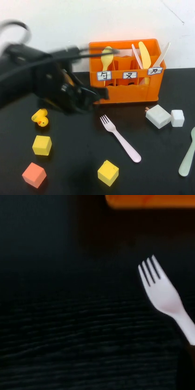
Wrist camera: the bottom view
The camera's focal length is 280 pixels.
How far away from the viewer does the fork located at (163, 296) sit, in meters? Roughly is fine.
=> 0.28 m from the camera.
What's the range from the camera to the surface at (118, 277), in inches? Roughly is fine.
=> The surface at (118, 277) sits about 11 in away.
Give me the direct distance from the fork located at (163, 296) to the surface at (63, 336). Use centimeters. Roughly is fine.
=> About 11 cm apart.
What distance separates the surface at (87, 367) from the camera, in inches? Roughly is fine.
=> Close to 10 in.
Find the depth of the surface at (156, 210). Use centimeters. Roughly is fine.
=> 29 cm or so.
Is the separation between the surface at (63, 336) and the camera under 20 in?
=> yes
